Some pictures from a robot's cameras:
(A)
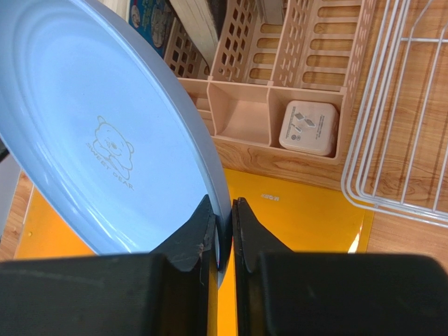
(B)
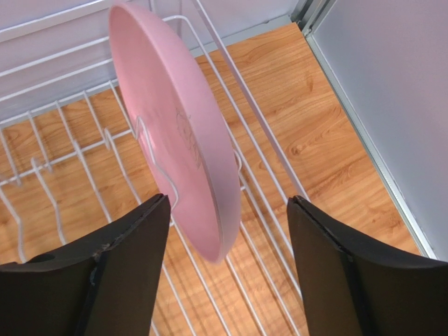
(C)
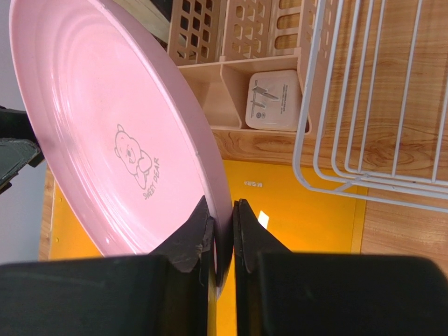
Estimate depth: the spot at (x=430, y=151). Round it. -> Roughly 27cm
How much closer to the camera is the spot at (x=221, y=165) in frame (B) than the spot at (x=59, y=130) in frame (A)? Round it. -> 6cm
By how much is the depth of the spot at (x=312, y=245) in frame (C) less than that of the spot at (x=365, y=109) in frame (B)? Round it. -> 6cm
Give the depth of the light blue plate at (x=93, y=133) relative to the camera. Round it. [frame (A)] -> Roughly 20cm
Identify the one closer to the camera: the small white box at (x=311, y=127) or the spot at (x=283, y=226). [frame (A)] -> The small white box at (x=311, y=127)
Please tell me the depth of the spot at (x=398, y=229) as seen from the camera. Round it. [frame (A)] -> Roughly 34cm
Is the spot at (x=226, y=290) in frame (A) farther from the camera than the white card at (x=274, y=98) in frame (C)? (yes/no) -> Yes
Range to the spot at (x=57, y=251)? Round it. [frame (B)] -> Roughly 8cm
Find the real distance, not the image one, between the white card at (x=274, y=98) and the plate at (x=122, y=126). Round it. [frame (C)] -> Roughly 16cm
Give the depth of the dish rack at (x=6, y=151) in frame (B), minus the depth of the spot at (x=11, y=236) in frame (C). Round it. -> -41cm
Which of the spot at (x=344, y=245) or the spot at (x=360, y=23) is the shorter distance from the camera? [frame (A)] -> The spot at (x=360, y=23)
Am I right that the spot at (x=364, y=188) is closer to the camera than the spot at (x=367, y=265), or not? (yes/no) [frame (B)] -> No
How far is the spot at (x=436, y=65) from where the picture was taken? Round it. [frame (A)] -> Roughly 35cm
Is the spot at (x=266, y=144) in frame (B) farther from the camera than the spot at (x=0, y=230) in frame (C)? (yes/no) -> No
